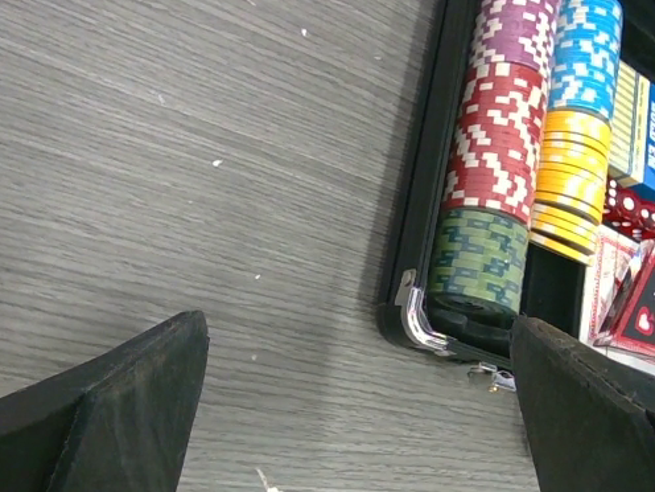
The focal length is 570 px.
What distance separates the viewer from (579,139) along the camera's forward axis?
250 mm

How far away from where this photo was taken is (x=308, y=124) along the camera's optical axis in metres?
0.24

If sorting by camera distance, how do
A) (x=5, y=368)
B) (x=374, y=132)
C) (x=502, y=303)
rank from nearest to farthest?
(x=5, y=368) → (x=502, y=303) → (x=374, y=132)

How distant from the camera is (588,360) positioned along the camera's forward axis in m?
0.10

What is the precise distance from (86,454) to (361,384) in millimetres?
156

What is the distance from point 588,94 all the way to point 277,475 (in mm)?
213

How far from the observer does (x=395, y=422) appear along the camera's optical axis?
0.777ft

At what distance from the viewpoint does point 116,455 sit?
0.320 ft

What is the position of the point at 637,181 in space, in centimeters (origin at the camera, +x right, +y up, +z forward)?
(16.5, 3.4, 29.3)

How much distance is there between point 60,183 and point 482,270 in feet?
0.50

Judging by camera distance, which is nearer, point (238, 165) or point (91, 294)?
point (91, 294)

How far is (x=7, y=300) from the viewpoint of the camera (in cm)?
18.3

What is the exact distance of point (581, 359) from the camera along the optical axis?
0.10 meters

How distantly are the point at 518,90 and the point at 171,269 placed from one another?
156 millimetres

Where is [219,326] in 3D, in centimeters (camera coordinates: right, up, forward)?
(-3.9, -2.9, 21.1)

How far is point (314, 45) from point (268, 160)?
5.9 cm

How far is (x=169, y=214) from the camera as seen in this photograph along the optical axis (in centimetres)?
21.0

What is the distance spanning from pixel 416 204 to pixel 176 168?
0.305 ft

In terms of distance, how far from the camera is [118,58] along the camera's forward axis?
0.21m

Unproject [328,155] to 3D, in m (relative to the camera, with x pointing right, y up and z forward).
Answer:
(0.001, 0.038, 0.243)

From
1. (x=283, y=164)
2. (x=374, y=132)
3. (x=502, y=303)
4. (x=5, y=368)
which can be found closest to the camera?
(x=5, y=368)

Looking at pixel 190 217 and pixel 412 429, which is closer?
pixel 190 217

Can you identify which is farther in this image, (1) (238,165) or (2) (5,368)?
(1) (238,165)
